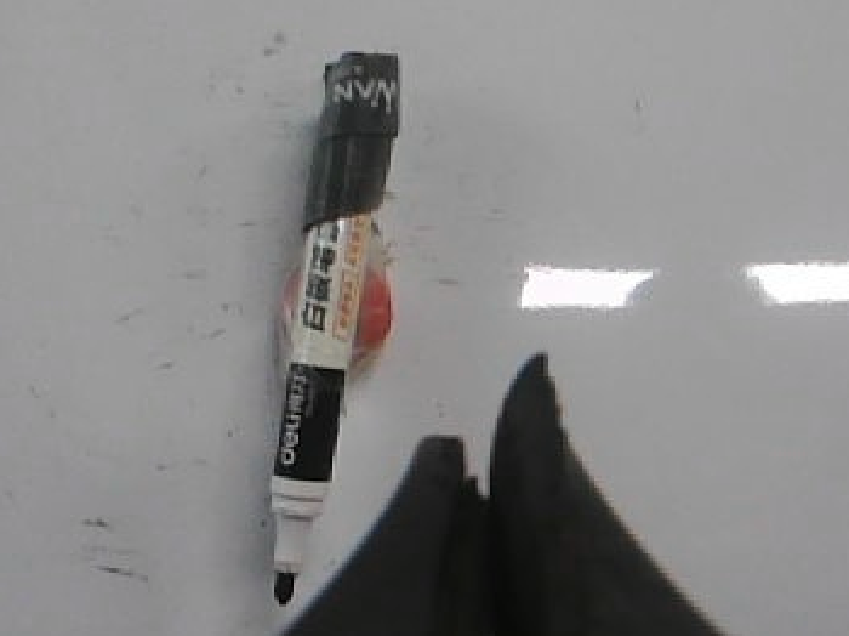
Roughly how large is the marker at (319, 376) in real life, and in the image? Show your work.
Real size ≈ 14.5 cm
Edges: (284, 603), (369, 54)
Size in pixels = sqrt((369 - 284)^2 + (603 - 54)^2) = 556 px
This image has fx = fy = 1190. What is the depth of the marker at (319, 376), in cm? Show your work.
Depth = focal length * real size / size in pixels = 1190 * 14.5 / 556 = 31.0 cm
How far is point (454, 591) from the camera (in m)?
0.096
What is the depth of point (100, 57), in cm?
33.0
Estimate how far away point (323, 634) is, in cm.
8.1
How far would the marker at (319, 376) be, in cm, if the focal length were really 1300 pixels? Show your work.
Depth = focal length * real size / size in pixels = 1300 * 14.5 / 556 = 33.9 cm
